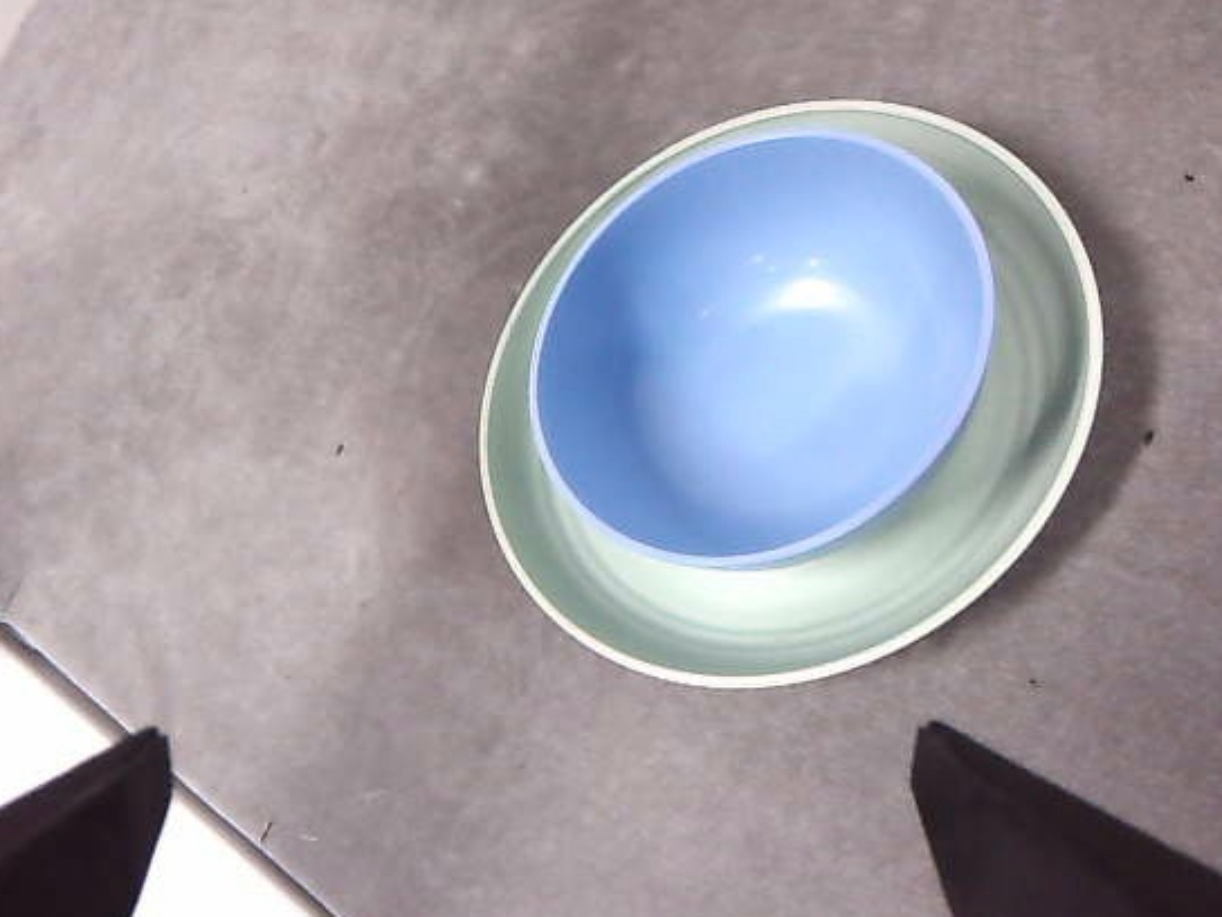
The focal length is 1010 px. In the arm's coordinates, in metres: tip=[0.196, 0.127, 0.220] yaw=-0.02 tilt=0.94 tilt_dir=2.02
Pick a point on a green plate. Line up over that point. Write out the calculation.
Green plate: pixel (821, 616)
Where the gripper would land: (919, 888)
Offset right in the picture: about -0.016 m
Offset up in the picture: about 0.078 m
Picture right, in the arm's axes = (cos(yaw), sin(yaw)) = (cos(-0.02), sin(-0.02)) = (1.000, -0.020)
Picture up, in the arm's axes = (-sin(yaw), cos(yaw)) = (0.020, 1.000)
Move = offset right * picture right + offset up * picture up = -0.016 * (1.000, -0.020) + 0.078 * (0.020, 1.000) = (-0.014, 0.078) m
Goal = tip + move = (0.196, 0.127) + (-0.014, 0.078) = (0.182, 0.205) m
Distance to move = sqrt((-0.014)^2 + 0.078^2) = 0.079 m
Lined up to begin with (within 0.02 m)? 0.079 >= 0.02, so no
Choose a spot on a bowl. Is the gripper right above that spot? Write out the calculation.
Bowl: pixel (760, 353)
Where the gripper would land: (919, 888)
Offset right in the picture: about -0.024 m
Offset up in the picture: about 0.173 m
Picture right, in the arm's axes = (cos(yaw), sin(yaw)) = (cos(-0.02), sin(-0.02)) = (1.000, -0.020)
Picture up, in the arm's axes = (-sin(yaw), cos(yaw)) = (0.020, 1.000)
Move = offset right * picture right + offset up * picture up = -0.024 * (1.000, -0.020) + 0.173 * (0.020, 1.000) = (-0.021, 0.173) m
Goal = tip + move = (0.196, 0.127) + (-0.021, 0.173) = (0.175, 0.300) m
Distance to move = sqrt((-0.021)^2 + 0.173^2) = 0.174 m
Lined up (within 0.02 m)? 0.174 >= 0.02, so no
